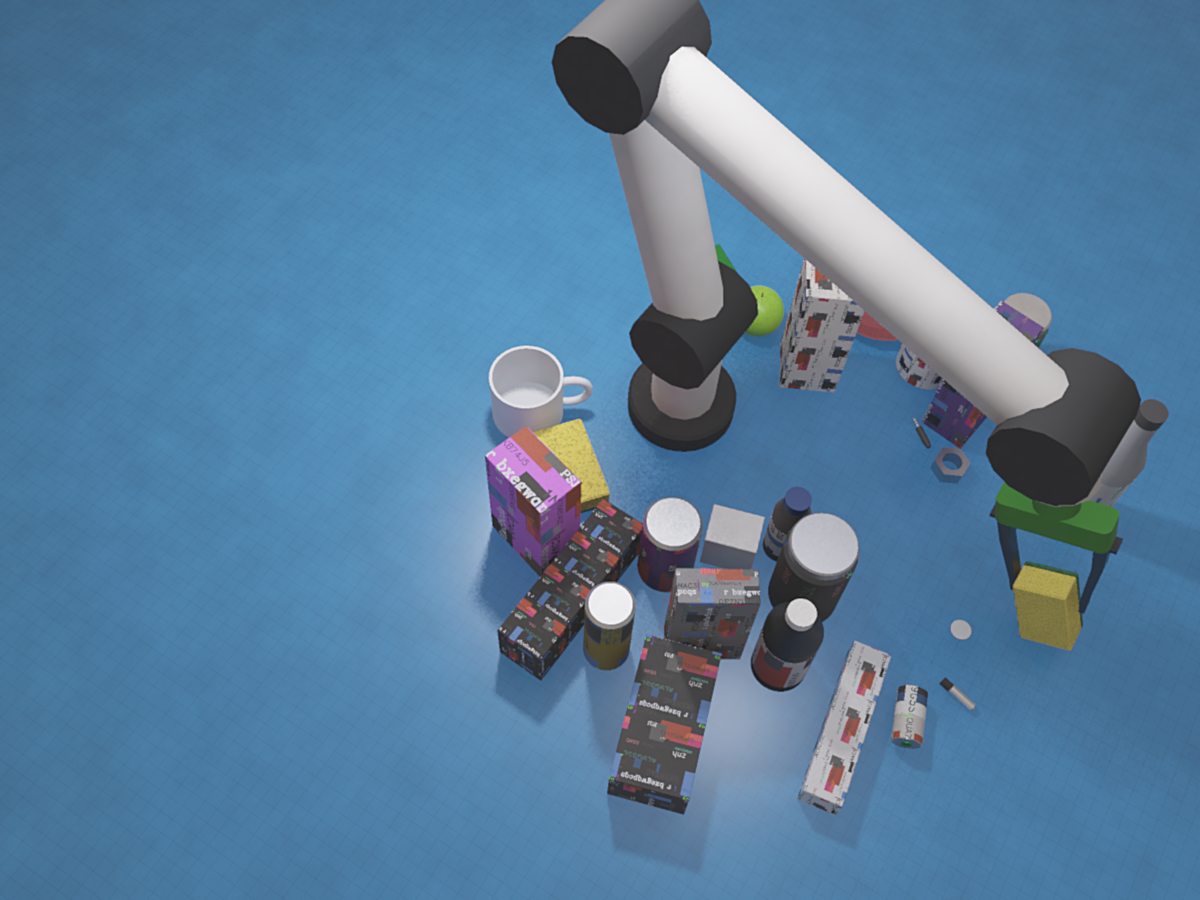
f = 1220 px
How far is the sponge at (x=1048, y=605) from where the picture was taken?
A: 0.76m
B: 2.30m
C: 1.32m
Answer: C
What distance separates the nut at (x=954, y=458) from the camera?
A: 2.25m
B: 1.51m
Answer: B
Farther one, the mug at (x=529, y=387) or pixel (x=569, y=117)?
A: the mug at (x=529, y=387)
B: pixel (x=569, y=117)
Answer: B
